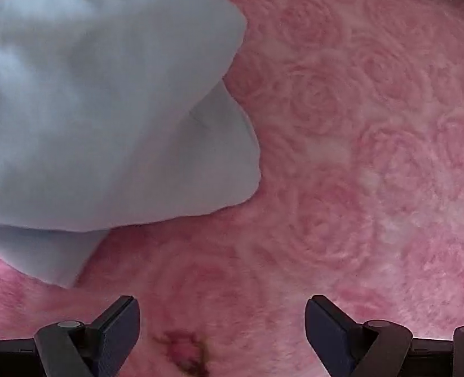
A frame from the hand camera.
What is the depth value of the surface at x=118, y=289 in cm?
approx. 34.5 cm
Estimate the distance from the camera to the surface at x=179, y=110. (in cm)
approx. 33.9 cm
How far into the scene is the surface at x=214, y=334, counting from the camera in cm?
approx. 33.7 cm
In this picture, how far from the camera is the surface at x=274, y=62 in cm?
approx. 50.4 cm
